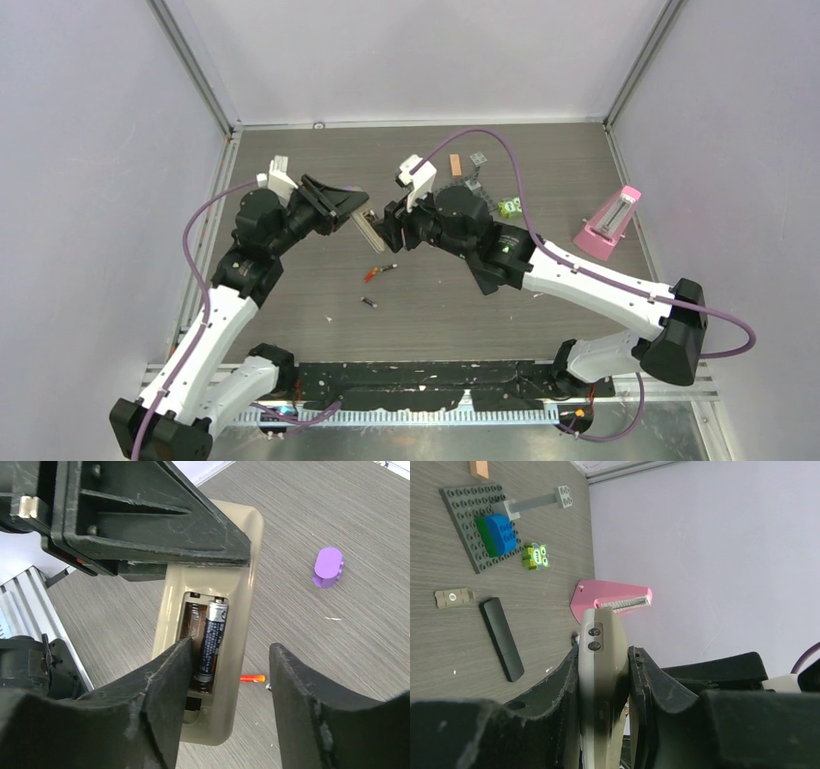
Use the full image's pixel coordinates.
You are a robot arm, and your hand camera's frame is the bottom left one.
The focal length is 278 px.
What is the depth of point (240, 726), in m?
0.400
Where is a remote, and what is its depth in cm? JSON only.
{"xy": [242, 615], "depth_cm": 14.7}
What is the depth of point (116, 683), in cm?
8.8
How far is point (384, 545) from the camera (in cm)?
49.2
